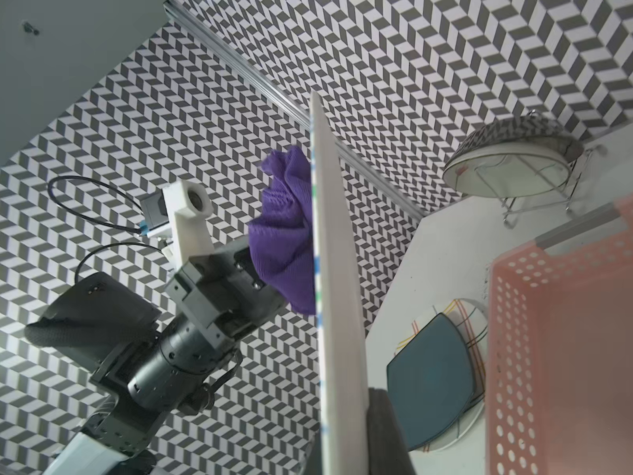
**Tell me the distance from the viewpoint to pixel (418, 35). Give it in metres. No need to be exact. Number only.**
0.46

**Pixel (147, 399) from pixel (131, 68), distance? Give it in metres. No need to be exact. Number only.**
0.80

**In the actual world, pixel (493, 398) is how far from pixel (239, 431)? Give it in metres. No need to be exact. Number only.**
0.62

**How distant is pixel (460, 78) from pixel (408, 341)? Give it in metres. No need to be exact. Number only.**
0.48

